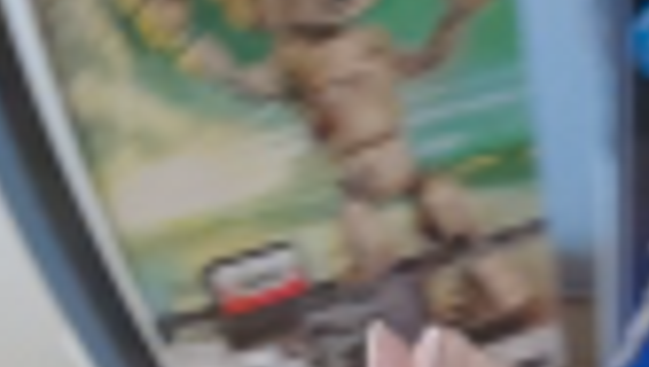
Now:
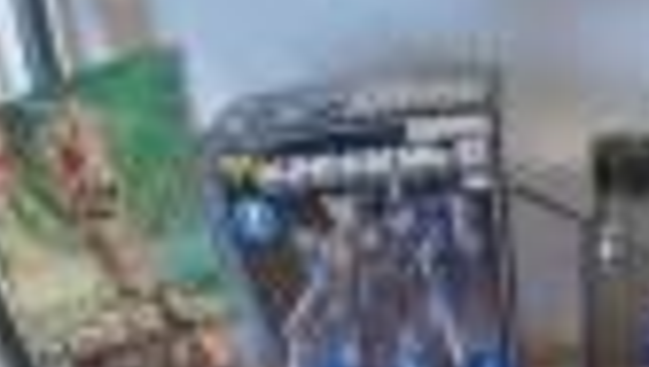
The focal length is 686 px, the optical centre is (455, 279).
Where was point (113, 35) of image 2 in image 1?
out of view
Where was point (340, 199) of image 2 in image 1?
out of view
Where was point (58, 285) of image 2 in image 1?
[208, 177]
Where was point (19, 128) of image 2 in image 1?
out of view
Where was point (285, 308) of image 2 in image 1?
out of view
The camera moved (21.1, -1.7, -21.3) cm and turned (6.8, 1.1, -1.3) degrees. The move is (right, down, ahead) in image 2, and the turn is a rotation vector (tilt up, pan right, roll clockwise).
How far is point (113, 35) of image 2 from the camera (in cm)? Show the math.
Match in image 1: out of view, so can't triangulate
Estimated depth ~ 56.8 cm
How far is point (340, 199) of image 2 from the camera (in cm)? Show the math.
Match in image 1: out of view, so can't triangulate
Estimated depth ~ 43.5 cm
